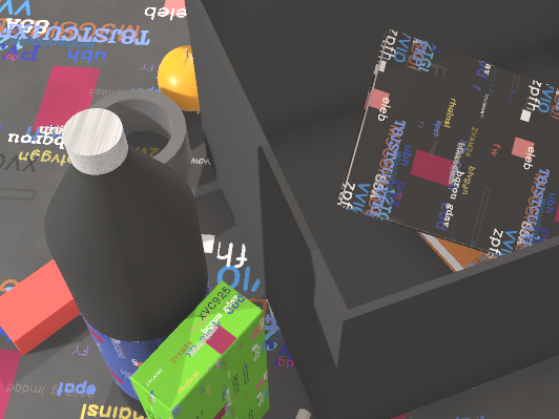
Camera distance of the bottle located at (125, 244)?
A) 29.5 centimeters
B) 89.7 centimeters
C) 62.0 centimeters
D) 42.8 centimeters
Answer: D
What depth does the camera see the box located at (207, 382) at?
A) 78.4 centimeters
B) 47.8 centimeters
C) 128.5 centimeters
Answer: B
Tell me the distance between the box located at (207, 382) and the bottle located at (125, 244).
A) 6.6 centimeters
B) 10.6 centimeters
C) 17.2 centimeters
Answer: B
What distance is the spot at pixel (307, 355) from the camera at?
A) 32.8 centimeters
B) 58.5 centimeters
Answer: B
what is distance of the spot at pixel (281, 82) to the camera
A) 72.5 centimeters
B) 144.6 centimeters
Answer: A
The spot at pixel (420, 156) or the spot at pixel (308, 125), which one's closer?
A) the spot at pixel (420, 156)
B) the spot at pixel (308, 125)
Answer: A
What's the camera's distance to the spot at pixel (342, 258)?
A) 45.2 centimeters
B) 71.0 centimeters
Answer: B
